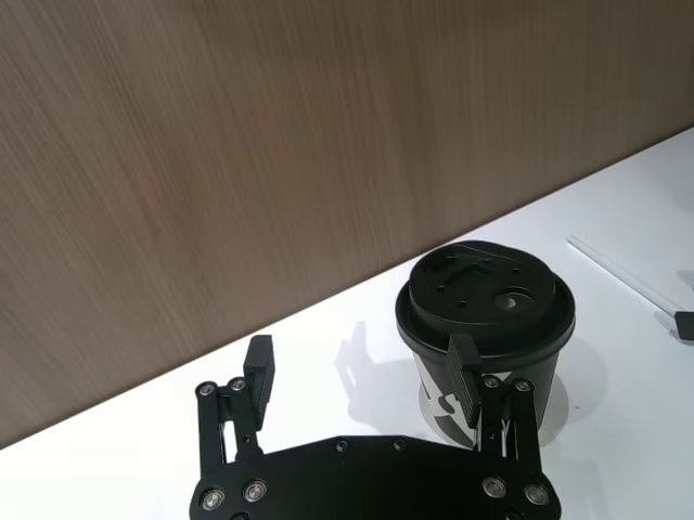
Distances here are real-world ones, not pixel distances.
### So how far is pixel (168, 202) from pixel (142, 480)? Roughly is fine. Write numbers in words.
eight inches

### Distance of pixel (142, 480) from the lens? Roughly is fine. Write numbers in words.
twelve inches

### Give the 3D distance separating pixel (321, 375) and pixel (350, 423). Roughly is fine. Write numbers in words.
two inches

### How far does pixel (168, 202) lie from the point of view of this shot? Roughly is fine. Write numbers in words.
thirteen inches

